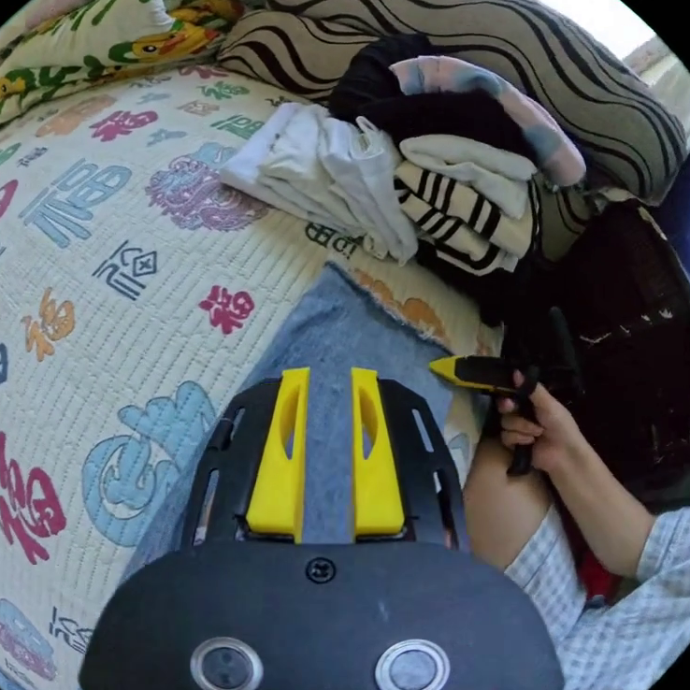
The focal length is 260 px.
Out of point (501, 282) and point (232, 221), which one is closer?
point (232, 221)

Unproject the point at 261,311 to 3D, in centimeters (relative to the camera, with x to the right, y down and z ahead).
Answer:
(-9.2, -3.8, 27.9)

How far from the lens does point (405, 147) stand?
29.7 centimetres

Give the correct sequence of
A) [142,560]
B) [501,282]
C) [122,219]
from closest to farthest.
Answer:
1. [142,560]
2. [122,219]
3. [501,282]

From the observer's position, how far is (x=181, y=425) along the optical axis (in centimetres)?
21.0

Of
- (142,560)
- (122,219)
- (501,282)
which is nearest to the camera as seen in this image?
(142,560)

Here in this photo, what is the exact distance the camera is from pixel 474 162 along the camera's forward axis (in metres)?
0.27

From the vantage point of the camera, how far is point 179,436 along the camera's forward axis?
206 mm

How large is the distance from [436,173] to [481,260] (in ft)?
0.44

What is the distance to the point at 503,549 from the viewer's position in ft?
0.88

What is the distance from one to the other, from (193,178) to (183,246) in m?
0.14

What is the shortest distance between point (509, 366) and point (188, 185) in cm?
48.7

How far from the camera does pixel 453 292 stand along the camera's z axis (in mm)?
444

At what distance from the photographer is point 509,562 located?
0.26 m

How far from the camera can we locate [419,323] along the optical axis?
14.73 inches

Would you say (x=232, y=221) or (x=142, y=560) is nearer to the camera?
(x=142, y=560)

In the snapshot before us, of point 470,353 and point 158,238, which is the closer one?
point 158,238

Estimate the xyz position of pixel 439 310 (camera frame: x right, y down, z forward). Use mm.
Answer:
(153, -56, 407)

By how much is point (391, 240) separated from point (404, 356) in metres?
0.17

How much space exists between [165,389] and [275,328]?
5.17 inches

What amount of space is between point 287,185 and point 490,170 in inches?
10.57

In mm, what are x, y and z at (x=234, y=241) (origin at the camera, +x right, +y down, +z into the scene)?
(-135, -130, 293)

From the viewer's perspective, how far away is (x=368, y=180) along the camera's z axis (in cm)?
27.6
